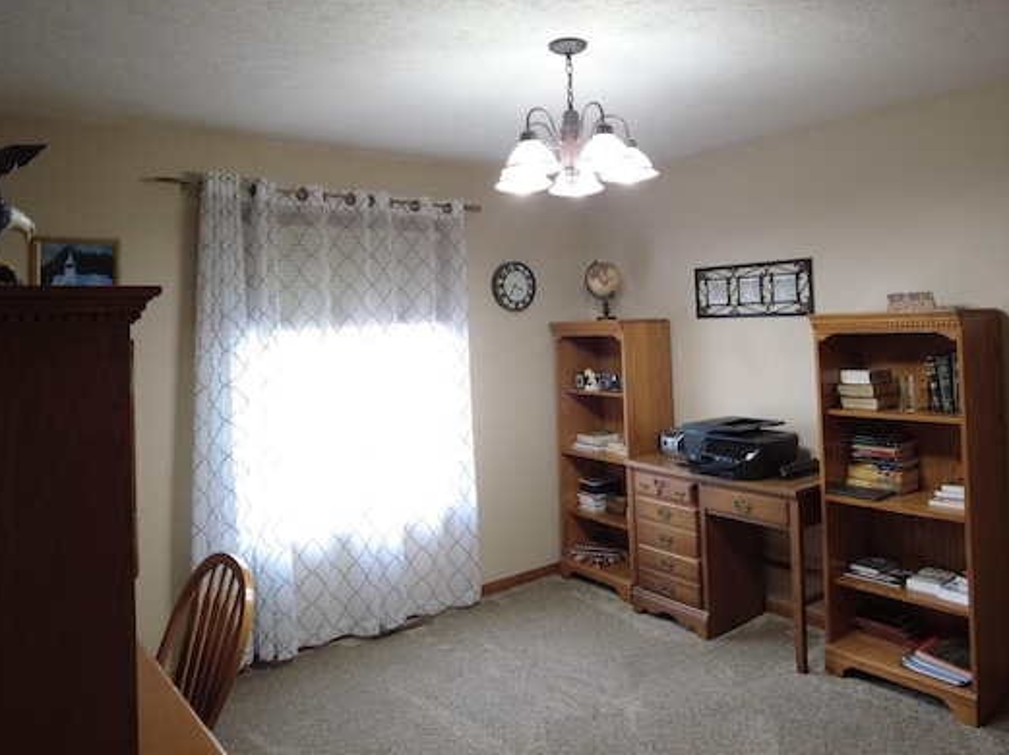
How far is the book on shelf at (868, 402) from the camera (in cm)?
306.6
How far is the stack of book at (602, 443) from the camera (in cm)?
428.3
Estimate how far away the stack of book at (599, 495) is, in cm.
431.6
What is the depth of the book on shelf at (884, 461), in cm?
306.8
